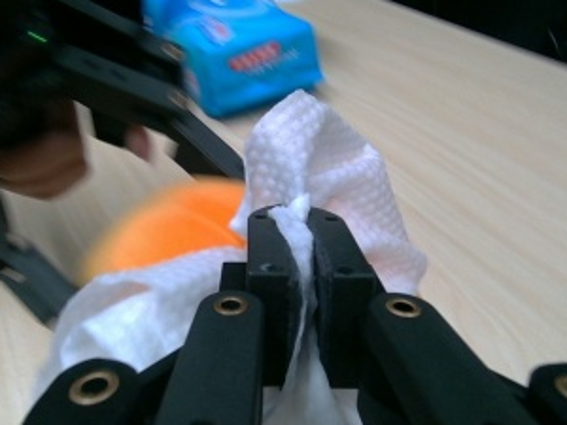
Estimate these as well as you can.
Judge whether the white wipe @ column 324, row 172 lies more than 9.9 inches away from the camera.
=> No.
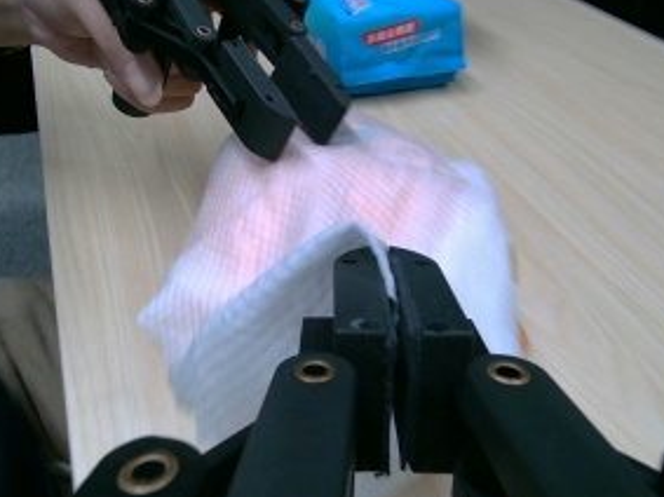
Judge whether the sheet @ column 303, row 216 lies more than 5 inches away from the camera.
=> Yes.
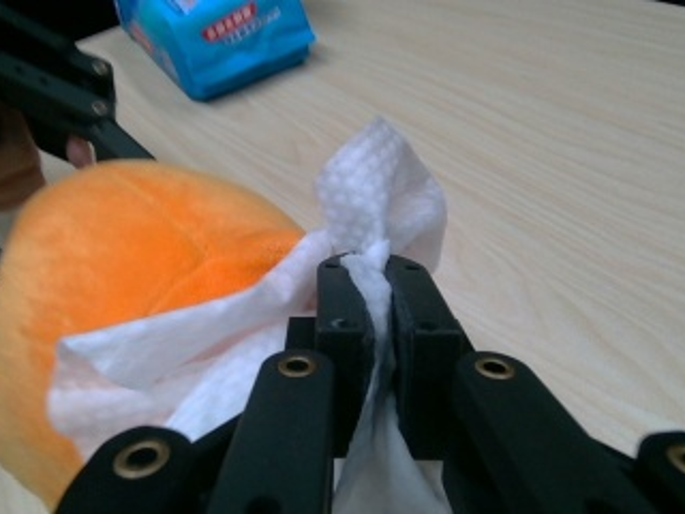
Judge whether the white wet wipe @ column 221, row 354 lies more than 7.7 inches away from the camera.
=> No.
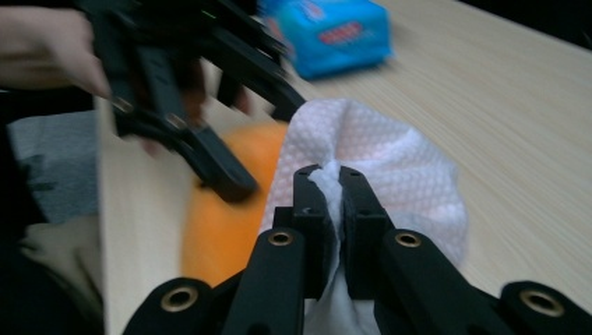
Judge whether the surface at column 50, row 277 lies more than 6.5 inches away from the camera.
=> Yes.
